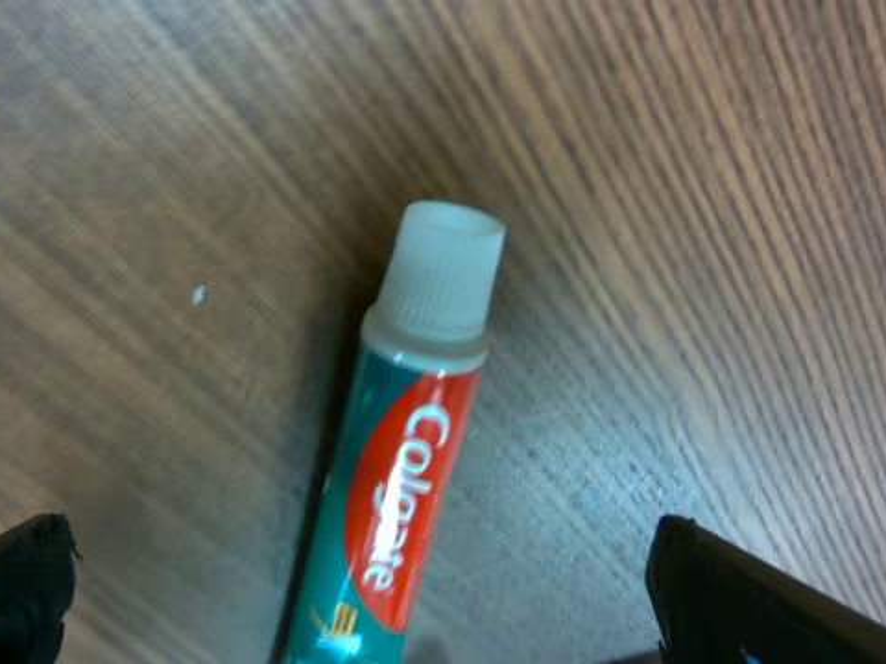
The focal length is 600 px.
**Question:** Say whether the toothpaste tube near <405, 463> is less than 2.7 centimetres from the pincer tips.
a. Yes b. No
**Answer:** a.

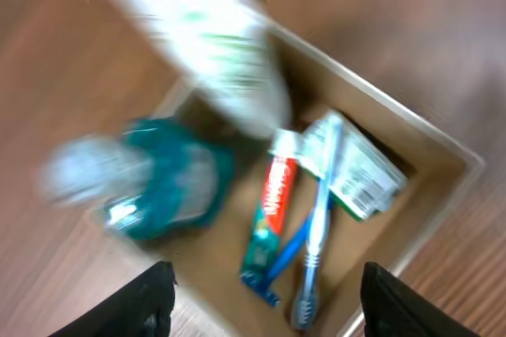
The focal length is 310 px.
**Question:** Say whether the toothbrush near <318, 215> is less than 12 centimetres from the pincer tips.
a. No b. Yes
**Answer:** a.

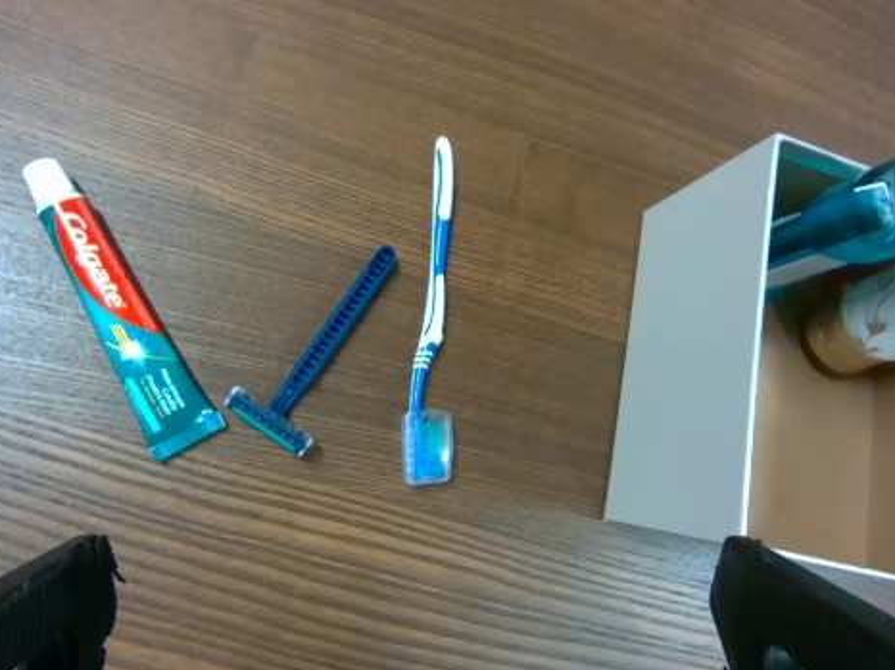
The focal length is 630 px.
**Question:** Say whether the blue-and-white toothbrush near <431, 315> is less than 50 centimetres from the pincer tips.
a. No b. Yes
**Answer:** b.

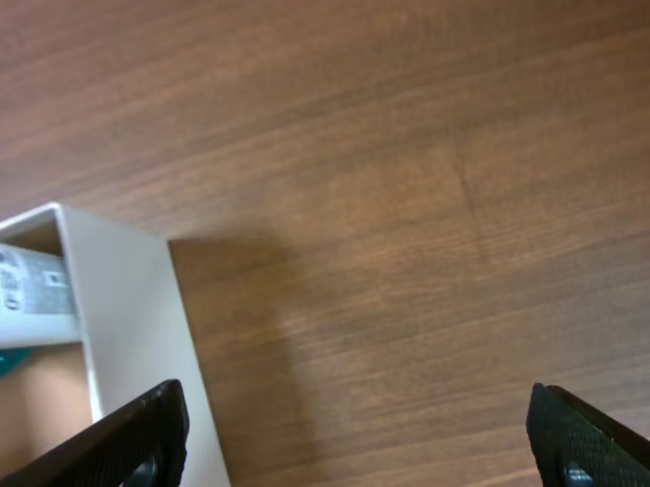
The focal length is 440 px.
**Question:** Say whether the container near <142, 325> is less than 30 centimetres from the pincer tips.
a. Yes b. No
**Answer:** a.

